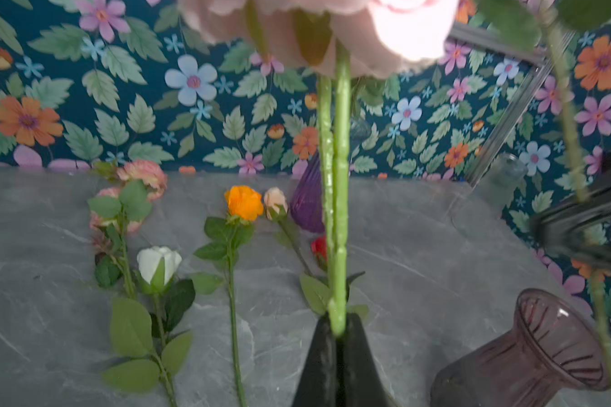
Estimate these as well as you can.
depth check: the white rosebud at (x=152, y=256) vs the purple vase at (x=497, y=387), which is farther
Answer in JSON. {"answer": "white rosebud"}
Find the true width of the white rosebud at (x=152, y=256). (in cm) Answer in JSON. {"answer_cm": 5.5}
